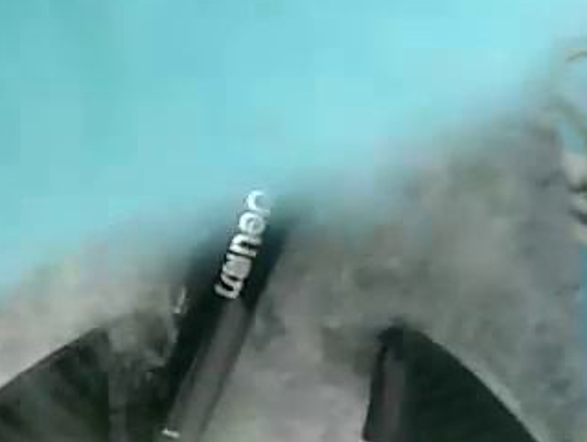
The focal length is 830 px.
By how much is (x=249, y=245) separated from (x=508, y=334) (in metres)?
0.040

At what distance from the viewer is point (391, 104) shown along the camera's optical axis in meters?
0.104

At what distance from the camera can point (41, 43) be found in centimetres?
9.8

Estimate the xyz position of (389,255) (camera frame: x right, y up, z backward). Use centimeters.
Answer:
(1.3, -0.5, -11.5)

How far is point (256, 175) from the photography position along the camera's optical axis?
10.8 centimetres

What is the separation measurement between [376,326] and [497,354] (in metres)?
0.018

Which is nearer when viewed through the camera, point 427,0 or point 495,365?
point 427,0

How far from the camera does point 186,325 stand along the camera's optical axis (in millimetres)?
120

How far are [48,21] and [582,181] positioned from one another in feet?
0.232

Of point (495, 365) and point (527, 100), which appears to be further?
point (495, 365)

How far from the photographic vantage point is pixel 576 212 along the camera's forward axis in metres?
0.114

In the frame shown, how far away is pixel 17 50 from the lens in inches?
3.85

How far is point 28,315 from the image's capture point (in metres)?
0.117

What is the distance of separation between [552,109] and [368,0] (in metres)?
0.027

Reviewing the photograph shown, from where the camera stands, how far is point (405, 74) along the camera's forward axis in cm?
10.3

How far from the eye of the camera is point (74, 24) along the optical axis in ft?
0.317

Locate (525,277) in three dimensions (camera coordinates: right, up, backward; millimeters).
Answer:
(32, -8, -118)

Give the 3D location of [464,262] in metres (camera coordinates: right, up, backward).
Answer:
(0.023, -0.006, -0.116)

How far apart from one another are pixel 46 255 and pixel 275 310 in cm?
3.3
